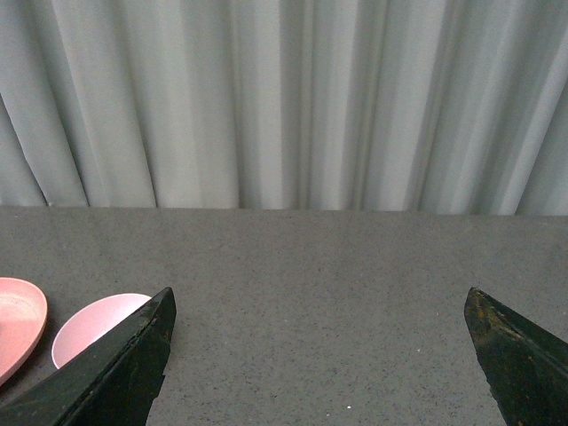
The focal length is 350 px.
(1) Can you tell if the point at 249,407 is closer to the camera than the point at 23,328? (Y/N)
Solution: Y.
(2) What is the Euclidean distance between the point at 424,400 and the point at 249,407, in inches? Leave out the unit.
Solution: 7.3
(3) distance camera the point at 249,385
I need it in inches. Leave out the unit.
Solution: 15.4
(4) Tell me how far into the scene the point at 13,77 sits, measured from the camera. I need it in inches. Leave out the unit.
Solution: 23.2
